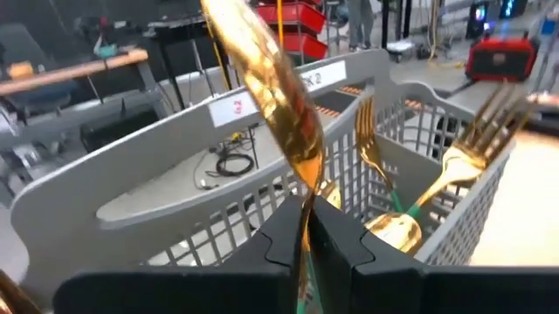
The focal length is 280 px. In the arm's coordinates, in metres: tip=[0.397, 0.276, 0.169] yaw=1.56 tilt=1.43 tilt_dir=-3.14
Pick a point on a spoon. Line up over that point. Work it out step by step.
Spoon: at (265, 78)
Going straight down, the gripper lands at: (307, 208)
Gap right in the image ≈ -0.007 m
Gap up in the image ≈ -0.009 m (as if seen from straight overhead; perspective puts the point's pixel above the landing spot)
Image right, in the arm's axes = (cos(yaw), sin(yaw)) = (cos(1.56), sin(1.56)) = (0.011, 1.000)
Image up, in the arm's axes = (-sin(yaw), cos(yaw)) = (-1.000, 0.011)
Move = gap right × image right + gap up × image up = -0.007 × (0.011, 1.000) + (-0.009) × (-1.000, 0.011) = (0.009, -0.007) m
Goal = tip + move = (0.397, 0.276) + (0.009, -0.007) = (0.406, 0.269) m
Length of the move = √(0.009² + (-0.007)²) = 0.011 m
Already lined up (within 0.02 m)? 0.011 < 0.02, so yes
